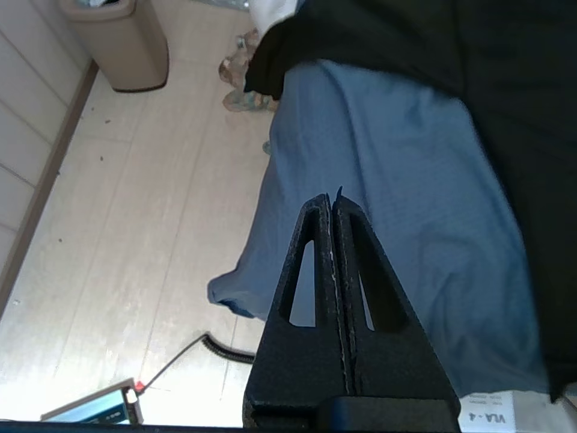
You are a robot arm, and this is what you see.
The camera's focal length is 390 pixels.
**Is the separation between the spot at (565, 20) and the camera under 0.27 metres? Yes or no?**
no

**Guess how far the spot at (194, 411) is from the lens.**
0.963 metres

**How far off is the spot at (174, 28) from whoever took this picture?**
1.353 metres

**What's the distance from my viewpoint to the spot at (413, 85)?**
0.497 metres

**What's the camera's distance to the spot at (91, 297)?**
1.075 metres

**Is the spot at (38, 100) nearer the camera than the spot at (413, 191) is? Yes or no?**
no

